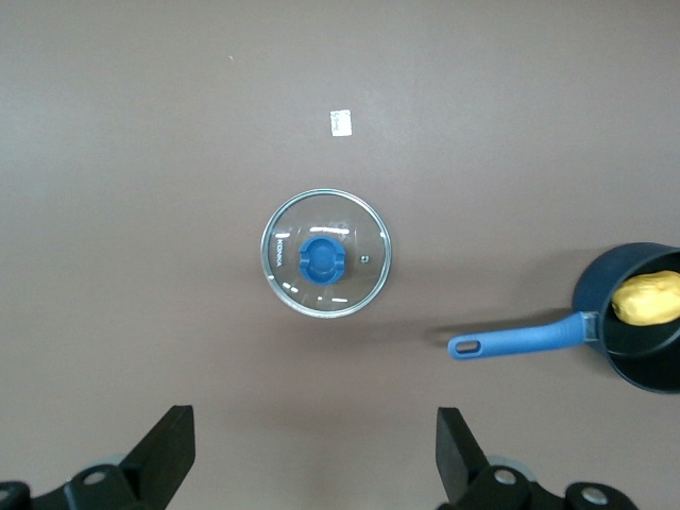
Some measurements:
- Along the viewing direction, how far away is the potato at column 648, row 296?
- About 47.1 centimetres.
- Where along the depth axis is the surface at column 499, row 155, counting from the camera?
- About 50.8 centimetres.
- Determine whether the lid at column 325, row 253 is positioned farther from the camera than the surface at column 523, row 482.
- Yes.
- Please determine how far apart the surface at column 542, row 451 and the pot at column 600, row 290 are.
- About 25.5 centimetres.
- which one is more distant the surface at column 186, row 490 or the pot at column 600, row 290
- The surface at column 186, row 490.
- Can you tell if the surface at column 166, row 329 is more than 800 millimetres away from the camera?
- No.
